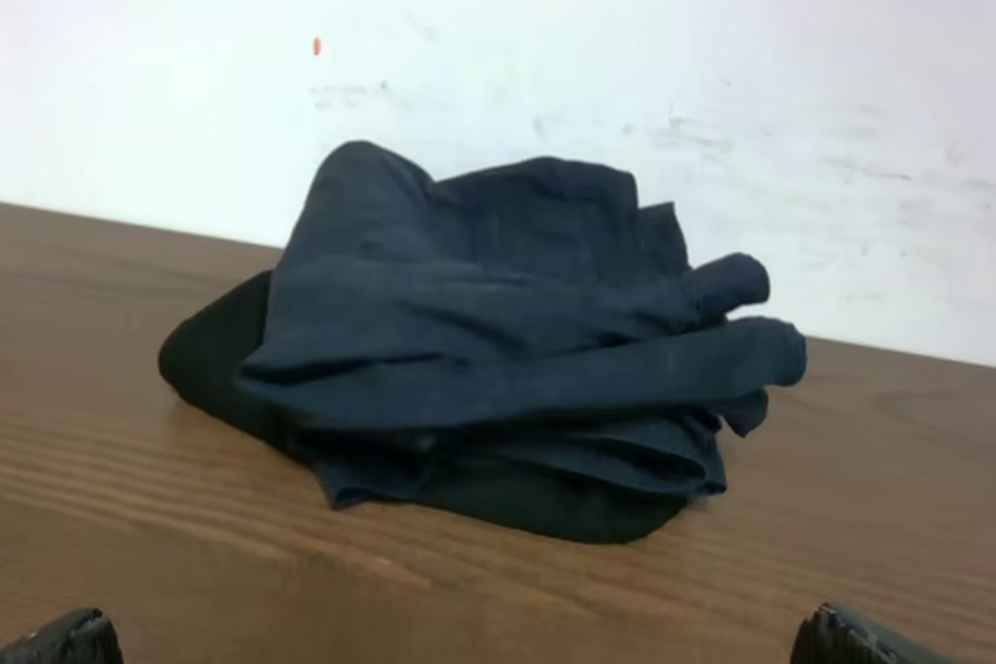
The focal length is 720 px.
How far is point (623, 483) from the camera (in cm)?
34.0
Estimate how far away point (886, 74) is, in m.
0.51
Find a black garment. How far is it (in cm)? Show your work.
Pixel: (503, 333)
Edges: (268, 318), (804, 362)
Size in pixels = √((804 − 268)² + (362 − 318)²) = 538 px
Actual size ≈ 25.1 cm
Depth = focal length × actual size / size in pixels = 720 × 25.1 / 538 = 33.6 cm
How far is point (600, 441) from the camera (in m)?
0.33
